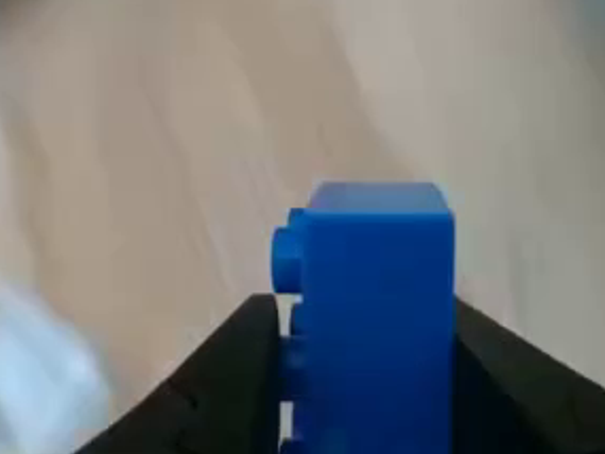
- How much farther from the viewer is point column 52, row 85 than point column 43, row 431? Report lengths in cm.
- 10.2 cm more distance.
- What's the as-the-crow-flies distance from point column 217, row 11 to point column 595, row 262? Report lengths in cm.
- It comes to 22.9 cm.
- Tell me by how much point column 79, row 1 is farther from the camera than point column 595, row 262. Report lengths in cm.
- Point column 79, row 1 is farther by 17.0 cm.
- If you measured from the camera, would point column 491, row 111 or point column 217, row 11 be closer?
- I'd say point column 491, row 111.
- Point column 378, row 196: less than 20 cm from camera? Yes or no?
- yes
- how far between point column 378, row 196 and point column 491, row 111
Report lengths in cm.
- Approximately 19.8 cm.
